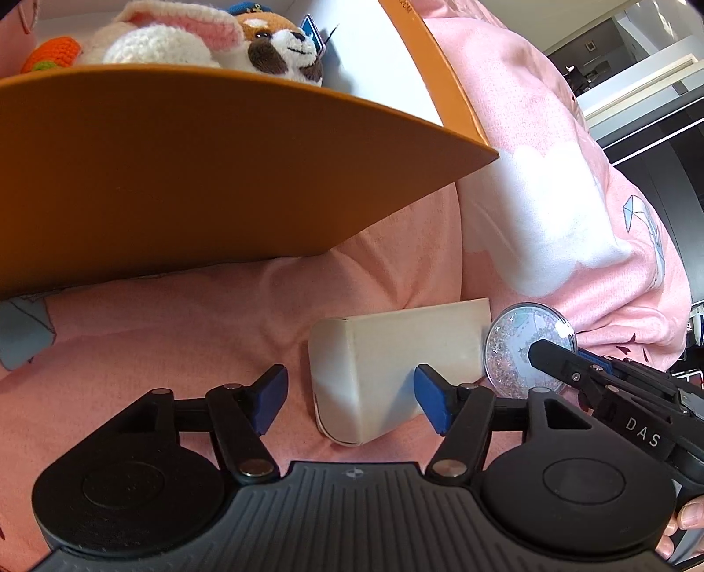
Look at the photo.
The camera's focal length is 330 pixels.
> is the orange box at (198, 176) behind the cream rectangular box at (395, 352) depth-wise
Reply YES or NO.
NO
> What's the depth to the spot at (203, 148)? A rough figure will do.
Close to 6 centimetres.
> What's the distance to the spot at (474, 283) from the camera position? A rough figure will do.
Roughly 24 centimetres.
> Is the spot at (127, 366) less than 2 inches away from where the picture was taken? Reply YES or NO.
NO
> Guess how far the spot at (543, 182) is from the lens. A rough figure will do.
That's 19 centimetres.
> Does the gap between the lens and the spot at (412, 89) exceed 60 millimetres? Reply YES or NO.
YES
